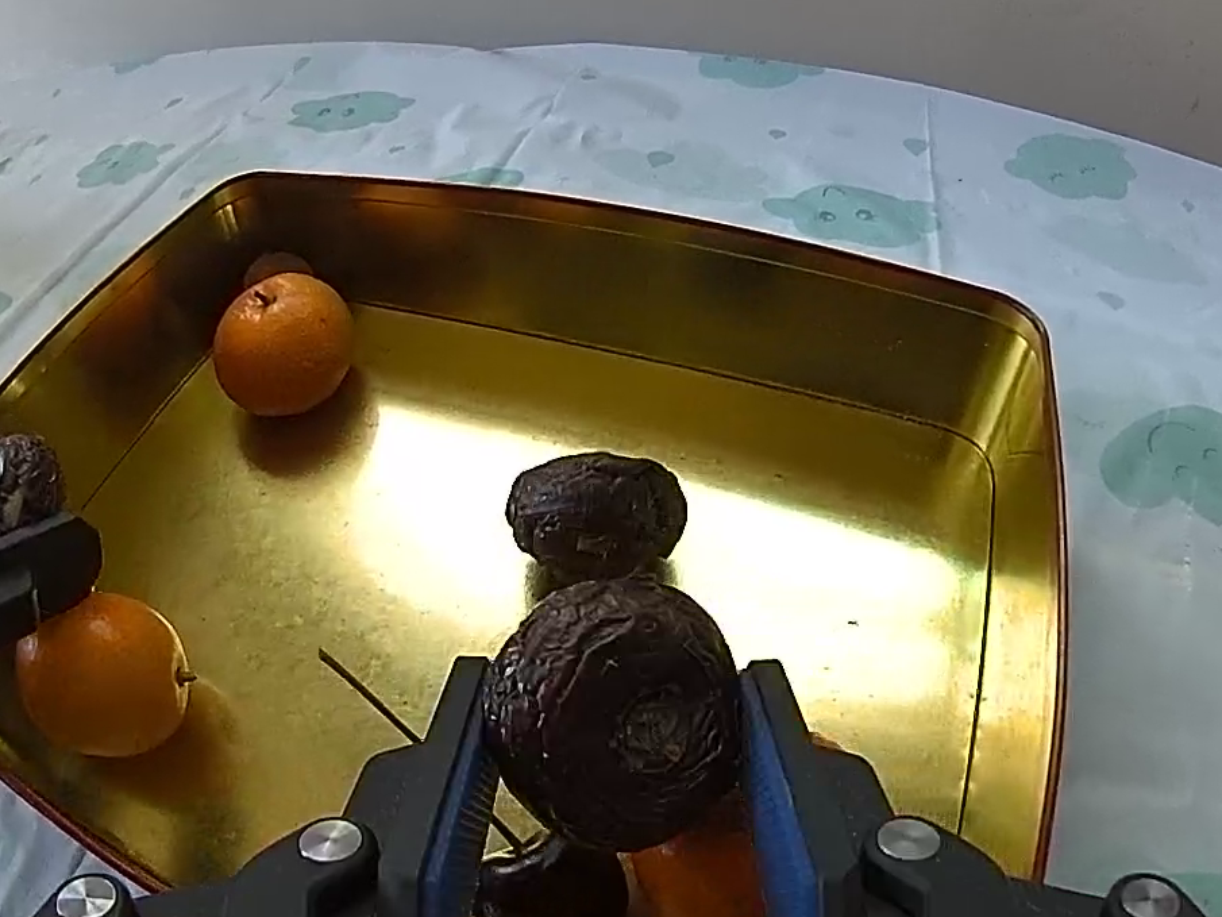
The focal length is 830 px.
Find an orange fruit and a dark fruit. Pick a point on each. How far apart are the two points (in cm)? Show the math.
Orange fruit: at (107, 678), depth ≈ 14.1 cm
Dark fruit: at (609, 702), depth ≈ 10.3 cm
Gap in the image plane ≈ 10.2 cm
Depth gap = 14.1 - 10.3 = 3.8 cm
Distance = √(gap in the image plane² + depth gap²) = √(10.2² + 3.8²) = 10.9 cm
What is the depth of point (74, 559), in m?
0.140
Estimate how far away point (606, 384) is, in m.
0.229
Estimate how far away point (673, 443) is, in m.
0.214
